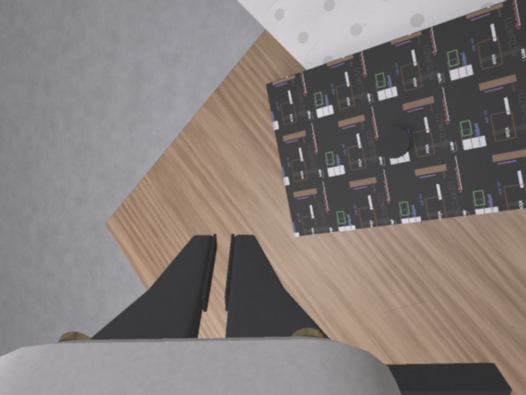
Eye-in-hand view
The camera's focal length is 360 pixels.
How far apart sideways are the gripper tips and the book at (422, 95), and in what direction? 6.2 inches right
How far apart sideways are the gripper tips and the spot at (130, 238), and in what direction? 6.8 inches left
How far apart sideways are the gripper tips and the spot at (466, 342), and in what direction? 8.0 inches right
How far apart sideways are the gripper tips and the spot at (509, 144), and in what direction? 8.5 inches right
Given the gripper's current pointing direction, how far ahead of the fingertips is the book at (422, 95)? 9.3 inches
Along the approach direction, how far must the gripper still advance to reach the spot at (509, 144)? 7.5 inches
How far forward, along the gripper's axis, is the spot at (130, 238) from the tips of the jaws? 13.5 inches
